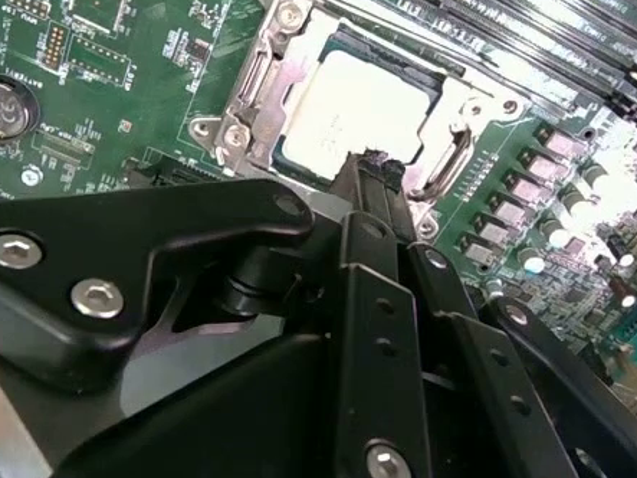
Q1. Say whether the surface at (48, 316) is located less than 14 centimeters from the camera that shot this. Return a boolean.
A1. true

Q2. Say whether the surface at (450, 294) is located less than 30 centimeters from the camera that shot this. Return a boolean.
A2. true

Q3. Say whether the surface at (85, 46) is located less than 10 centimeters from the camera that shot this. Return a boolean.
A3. false

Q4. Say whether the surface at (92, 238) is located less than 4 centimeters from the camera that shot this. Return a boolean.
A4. false

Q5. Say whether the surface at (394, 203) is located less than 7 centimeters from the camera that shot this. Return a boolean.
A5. false

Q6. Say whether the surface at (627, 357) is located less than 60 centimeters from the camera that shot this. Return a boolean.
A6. true

